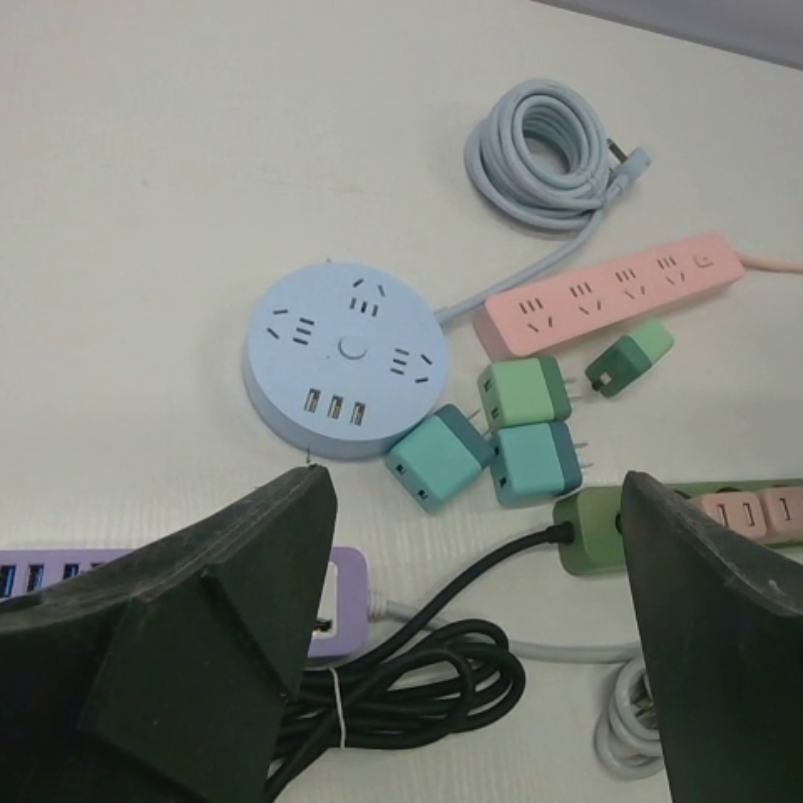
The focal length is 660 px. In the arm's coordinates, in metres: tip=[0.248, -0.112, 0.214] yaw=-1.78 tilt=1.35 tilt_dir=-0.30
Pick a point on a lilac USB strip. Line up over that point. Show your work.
Lilac USB strip: pixel (20, 576)
Where the gripper would land: (342, 596)
Error right in the picture ≈ -0.127 m
Error up in the picture ≈ -0.002 m
Picture right, in the arm's axes = (cos(yaw), sin(yaw)) = (cos(-1.78), sin(-1.78)) = (-0.208, -0.978)
Picture up, in the arm's axes = (-sin(yaw), cos(yaw)) = (0.978, -0.208)
Move = error right × picture right + error up × picture up = -0.127 × (-0.208, -0.978) + (-0.002) × (0.978, -0.208) = (0.024, 0.125) m
Target = tip + move = (0.248, -0.112) + (0.024, 0.125) = (0.272, 0.013) m
Length of the move = √(0.024² + 0.125²) = 0.127 m
Lined up before the move (within 0.02 m)? 0.127 ≥ 0.02, so no
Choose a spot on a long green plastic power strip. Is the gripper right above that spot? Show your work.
Long green plastic power strip: pixel (593, 511)
Where the gripper would land: (342, 596)
Error right in the picture ≈ 0.134 m
Error up in the picture ≈ 0.056 m
Picture right, in the arm's axes = (cos(yaw), sin(yaw)) = (cos(-1.78), sin(-1.78)) = (-0.208, -0.978)
Picture up, in the arm's axes = (-sin(yaw), cos(yaw)) = (0.978, -0.208)
Move = error right × picture right + error up × picture up = 0.134 × (-0.208, -0.978) + 0.056 × (0.978, -0.208) = (0.027, -0.143) m
Target = tip + move = (0.248, -0.112) + (0.027, -0.143) = (0.275, -0.255) m
Length of the move = √(0.027² + (-0.143)²) = 0.146 m
Lined up (within 0.02 m)? 0.146 ≥ 0.02, so no
